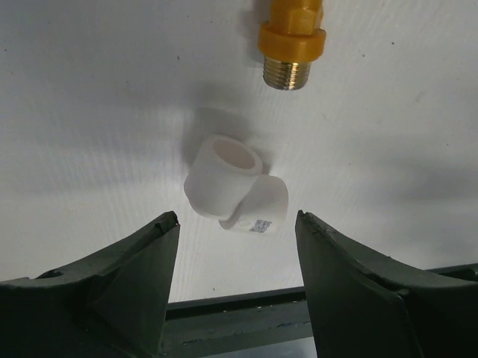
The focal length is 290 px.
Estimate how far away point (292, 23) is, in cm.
10.7
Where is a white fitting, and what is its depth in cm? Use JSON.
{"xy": [225, 171], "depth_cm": 14.2}
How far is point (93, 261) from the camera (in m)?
0.082
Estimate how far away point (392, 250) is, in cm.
31.5
